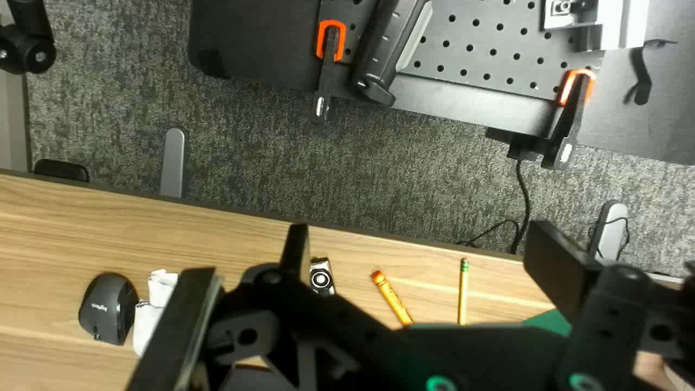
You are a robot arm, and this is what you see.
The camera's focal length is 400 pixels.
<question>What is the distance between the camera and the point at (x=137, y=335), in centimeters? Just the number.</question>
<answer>54.0</answer>
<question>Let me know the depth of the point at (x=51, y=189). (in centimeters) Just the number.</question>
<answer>50.6</answer>
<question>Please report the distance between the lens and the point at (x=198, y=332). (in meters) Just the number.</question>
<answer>0.091</answer>
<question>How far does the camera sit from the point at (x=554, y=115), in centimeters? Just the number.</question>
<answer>44.5</answer>
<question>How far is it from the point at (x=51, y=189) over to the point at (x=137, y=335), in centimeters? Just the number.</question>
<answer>22.0</answer>
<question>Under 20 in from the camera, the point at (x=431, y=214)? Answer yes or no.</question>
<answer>No</answer>
